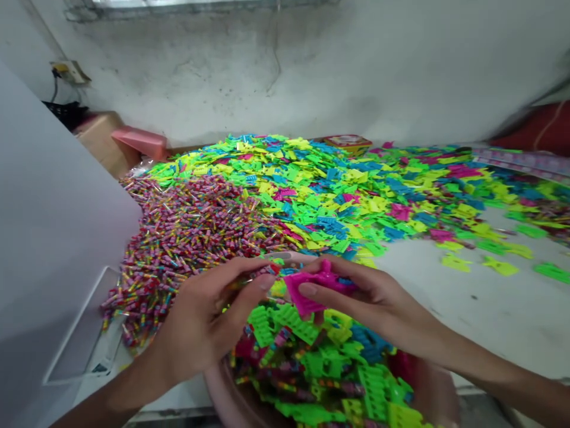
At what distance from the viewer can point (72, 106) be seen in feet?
1.877

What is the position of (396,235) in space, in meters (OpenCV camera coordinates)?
(0.329, 0.087, 0.687)

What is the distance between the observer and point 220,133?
0.945 m

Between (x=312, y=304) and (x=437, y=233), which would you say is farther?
(x=437, y=233)

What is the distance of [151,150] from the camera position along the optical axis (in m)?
0.741

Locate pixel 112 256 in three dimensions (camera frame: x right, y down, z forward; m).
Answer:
(-0.436, 0.145, 0.386)

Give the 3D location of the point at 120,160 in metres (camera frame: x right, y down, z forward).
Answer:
(-0.695, -0.307, 0.651)

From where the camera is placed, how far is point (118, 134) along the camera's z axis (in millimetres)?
672

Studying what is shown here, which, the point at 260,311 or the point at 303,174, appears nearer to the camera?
the point at 260,311

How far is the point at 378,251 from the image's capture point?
2.057 ft

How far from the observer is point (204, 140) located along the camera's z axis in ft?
3.111

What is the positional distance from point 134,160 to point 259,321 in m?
1.055

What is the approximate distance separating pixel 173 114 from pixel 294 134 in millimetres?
642

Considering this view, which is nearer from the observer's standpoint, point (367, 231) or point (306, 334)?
point (306, 334)

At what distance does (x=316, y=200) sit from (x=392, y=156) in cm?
77.9

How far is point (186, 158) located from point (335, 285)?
0.807 metres

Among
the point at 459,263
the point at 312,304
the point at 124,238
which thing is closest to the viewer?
the point at 312,304

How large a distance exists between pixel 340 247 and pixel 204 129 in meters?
0.965

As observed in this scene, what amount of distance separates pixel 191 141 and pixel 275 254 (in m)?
0.969

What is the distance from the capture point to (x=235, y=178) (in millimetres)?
606

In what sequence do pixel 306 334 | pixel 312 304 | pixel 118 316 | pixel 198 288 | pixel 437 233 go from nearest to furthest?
pixel 198 288, pixel 312 304, pixel 306 334, pixel 118 316, pixel 437 233

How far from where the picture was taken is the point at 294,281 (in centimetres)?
18.3

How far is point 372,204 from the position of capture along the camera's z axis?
73.1 centimetres
